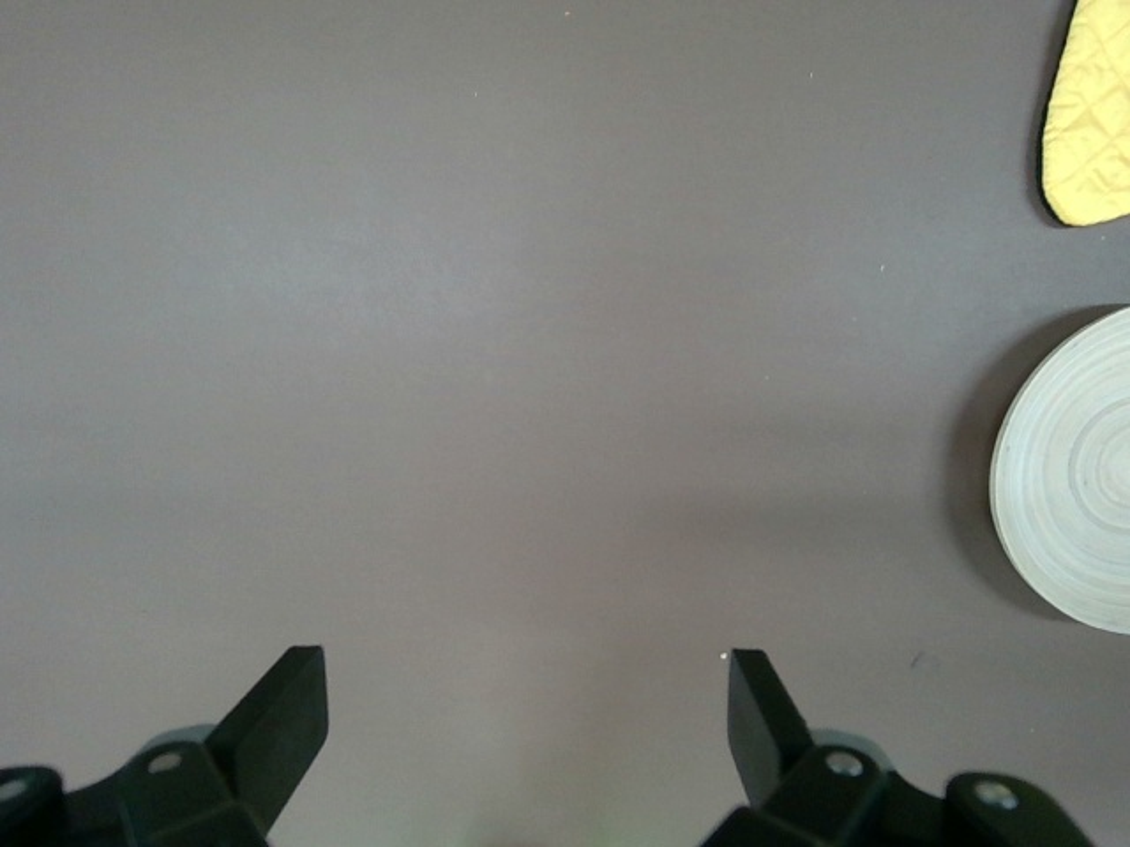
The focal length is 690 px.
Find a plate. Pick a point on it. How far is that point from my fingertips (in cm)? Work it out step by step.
Where the fingertips would meet: at (527, 689), depth ≈ 16.4 cm
Plate: at (1062, 457), depth ≈ 61.3 cm
Ahead = object depth - fingertip depth = 61.3 - 16.4 = 44.9 cm
Right of the fingertips ≈ 45.4 cm
Down from the fingertips ≈ -3.8 cm
Total distance = sqrt(ahead^2 + right^2 + down^2) = sqrt(44.9^2 + 45.4^2 + (-3.8)^2) = 64.0 cm
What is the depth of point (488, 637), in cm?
67.2
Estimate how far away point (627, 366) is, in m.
0.63
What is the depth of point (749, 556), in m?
0.65
